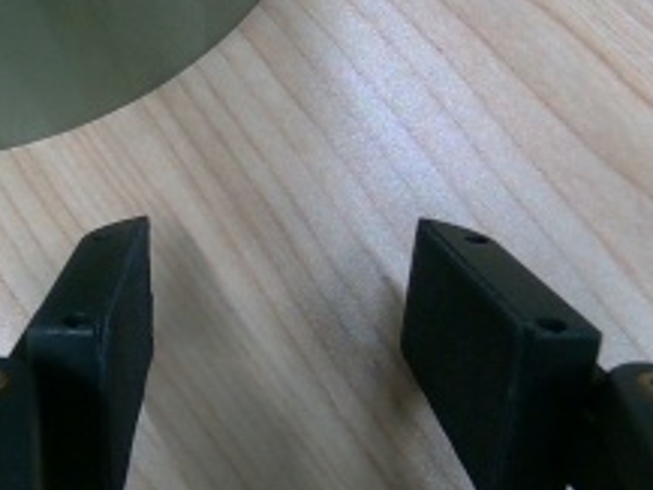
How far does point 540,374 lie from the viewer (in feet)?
0.238

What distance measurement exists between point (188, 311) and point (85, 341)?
0.047 m

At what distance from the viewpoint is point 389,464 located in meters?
0.106

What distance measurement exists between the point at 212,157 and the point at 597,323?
72 mm

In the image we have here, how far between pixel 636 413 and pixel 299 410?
0.054 meters

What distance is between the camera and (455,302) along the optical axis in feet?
0.273

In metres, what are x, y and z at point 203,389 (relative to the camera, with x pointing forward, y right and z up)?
(0.107, -0.021, -0.024)

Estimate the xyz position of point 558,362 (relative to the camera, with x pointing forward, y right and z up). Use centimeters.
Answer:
(7.2, 2.3, -1.2)

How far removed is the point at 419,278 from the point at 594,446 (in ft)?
0.096

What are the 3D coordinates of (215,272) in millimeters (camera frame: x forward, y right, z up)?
(114, -20, -5)

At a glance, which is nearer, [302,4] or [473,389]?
[473,389]

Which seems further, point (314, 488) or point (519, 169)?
point (519, 169)

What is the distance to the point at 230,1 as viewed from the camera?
0.123 metres

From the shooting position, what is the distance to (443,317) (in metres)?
0.087

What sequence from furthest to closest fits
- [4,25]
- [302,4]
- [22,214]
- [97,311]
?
[302,4], [22,214], [4,25], [97,311]

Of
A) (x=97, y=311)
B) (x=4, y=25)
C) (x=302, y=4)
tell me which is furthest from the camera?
(x=302, y=4)

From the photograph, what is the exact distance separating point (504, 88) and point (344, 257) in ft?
0.152

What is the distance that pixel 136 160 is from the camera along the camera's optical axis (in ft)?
0.394

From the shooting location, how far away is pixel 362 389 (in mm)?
110

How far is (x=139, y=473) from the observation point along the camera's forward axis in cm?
10.2

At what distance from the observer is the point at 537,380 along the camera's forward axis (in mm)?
73

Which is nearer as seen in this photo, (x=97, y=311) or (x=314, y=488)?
(x=97, y=311)

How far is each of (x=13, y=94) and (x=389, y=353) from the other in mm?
77
